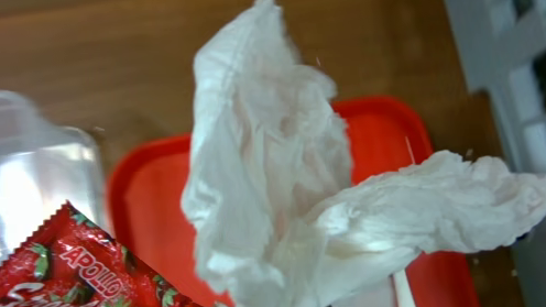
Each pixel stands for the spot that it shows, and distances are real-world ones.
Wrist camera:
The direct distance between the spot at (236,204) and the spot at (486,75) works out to 331mm.
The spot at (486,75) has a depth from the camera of 334mm.
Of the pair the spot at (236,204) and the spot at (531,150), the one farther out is the spot at (531,150).
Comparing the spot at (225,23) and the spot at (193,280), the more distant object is the spot at (225,23).
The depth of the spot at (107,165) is 338mm.
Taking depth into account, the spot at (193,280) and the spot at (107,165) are 132mm apart.
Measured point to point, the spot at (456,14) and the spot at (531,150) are 161mm apart.
